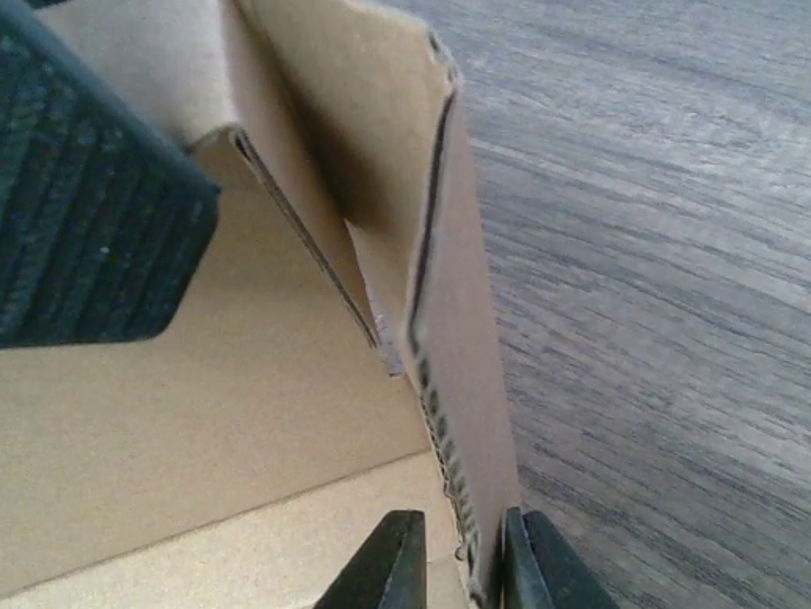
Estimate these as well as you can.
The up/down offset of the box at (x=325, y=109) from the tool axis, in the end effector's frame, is 64 mm up.
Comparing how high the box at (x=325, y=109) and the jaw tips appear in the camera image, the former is higher.
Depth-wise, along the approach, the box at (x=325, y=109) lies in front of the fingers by 9 mm.
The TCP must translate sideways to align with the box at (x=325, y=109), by 18 mm to the left.
